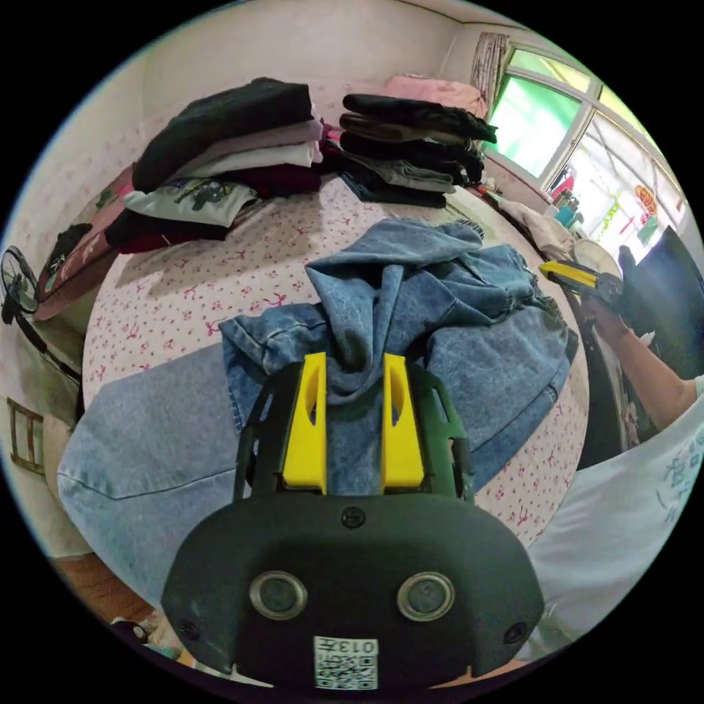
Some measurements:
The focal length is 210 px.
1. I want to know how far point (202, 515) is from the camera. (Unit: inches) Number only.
5.4
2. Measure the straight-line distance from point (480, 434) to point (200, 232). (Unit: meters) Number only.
0.520
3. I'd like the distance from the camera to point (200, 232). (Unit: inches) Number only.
10.1
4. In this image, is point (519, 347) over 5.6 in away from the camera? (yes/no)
Yes
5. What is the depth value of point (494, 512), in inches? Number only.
7.8
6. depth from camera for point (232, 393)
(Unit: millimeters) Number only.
199
